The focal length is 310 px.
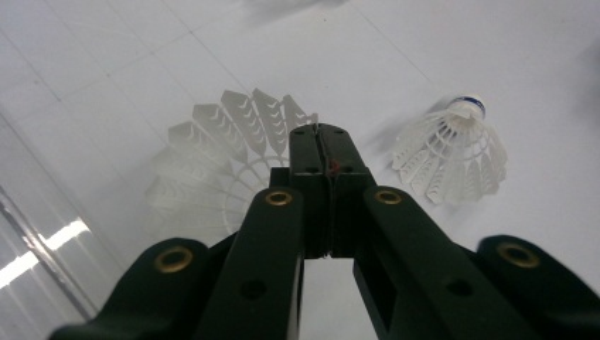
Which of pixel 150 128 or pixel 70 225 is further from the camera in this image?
pixel 150 128

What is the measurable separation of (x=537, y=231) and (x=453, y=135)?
88 millimetres

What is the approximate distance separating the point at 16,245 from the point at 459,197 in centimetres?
24.6

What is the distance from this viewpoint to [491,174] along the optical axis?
18.0cm

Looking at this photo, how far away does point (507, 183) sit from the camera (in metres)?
0.222

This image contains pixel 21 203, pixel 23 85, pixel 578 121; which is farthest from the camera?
pixel 578 121

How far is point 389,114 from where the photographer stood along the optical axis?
0.724 ft

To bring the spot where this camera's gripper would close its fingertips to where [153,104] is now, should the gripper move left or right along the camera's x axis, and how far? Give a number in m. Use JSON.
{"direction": "left", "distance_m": 0.095}

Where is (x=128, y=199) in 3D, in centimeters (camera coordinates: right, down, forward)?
(-9.4, 1.6, 16.7)

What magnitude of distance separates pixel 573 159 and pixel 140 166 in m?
0.315

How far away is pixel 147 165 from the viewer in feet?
0.575

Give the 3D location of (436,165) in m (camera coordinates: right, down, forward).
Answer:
(0.095, -0.004, 0.213)

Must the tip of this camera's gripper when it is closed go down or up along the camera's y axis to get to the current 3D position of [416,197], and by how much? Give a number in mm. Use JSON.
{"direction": "down", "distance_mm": 23}

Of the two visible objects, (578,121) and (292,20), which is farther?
(578,121)

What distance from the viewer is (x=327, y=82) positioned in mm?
218

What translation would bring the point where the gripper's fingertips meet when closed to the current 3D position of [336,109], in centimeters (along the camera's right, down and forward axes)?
(2.0, -3.7, 10.5)

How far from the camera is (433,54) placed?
24.8 cm

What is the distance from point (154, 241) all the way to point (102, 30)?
14.2 centimetres

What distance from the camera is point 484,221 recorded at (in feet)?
0.681

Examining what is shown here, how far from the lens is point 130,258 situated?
158mm

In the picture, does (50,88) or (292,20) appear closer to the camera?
(50,88)

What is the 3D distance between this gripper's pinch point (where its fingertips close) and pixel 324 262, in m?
0.092

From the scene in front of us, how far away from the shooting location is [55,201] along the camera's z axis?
0.159 m

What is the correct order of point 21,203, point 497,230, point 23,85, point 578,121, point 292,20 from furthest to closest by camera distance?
1. point 578,121
2. point 292,20
3. point 497,230
4. point 23,85
5. point 21,203

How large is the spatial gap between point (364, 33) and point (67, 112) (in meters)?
0.209

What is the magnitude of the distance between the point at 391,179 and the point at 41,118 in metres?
0.212

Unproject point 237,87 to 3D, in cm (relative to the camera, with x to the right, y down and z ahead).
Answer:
(-4.2, -5.5, 20.3)
